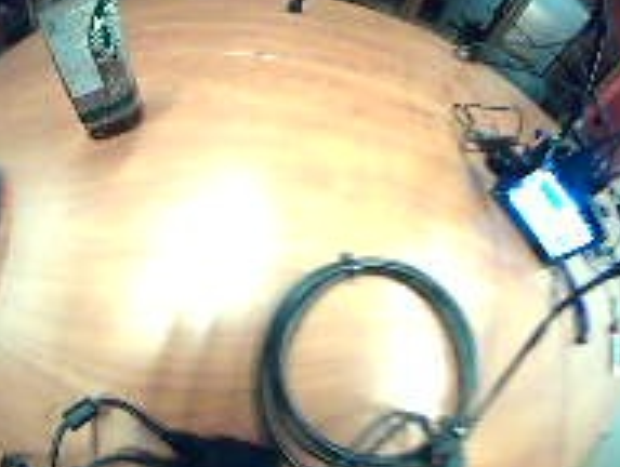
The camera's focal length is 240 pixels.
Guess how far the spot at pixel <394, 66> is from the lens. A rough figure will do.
364 millimetres
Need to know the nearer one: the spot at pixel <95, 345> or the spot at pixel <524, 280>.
the spot at pixel <95, 345>
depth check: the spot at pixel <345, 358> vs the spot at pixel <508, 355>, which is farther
the spot at pixel <508, 355>
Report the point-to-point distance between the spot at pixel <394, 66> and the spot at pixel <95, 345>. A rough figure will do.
522 millimetres
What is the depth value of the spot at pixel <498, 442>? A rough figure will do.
140 millimetres
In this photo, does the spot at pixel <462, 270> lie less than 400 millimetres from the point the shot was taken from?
yep
